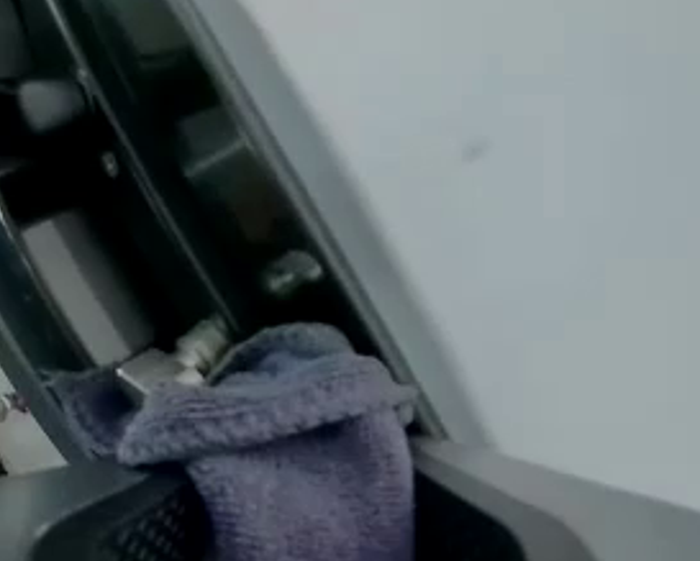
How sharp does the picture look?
Soft and rather blurry.
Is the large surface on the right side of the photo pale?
Yes, it is a pale grey-white.
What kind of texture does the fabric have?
It has a ribbed, knitted-looking texture.
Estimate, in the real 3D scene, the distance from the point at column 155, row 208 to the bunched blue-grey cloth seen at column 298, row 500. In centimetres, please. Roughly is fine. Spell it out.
eight centimetres
